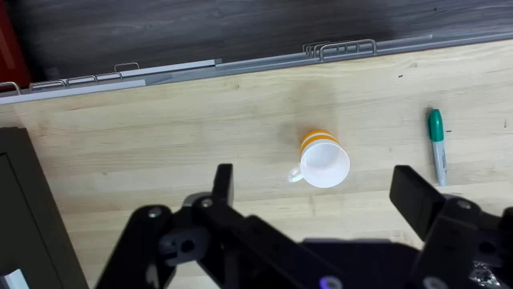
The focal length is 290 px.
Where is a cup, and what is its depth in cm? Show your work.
Pixel: (323, 167)
Opposite edges: (299, 153), (348, 172)
Size in the image = √((348 - 299)² + (172 - 153)²) = 53 px
True size ≈ 7.9 cm
Depth = focal length · true size / size in the image = 290 · 7.9 / 53 = 43.2 cm
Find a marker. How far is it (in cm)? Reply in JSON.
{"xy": [435, 125], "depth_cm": 47.1}
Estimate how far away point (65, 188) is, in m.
0.590
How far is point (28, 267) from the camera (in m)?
0.528
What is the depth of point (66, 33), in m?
1.332
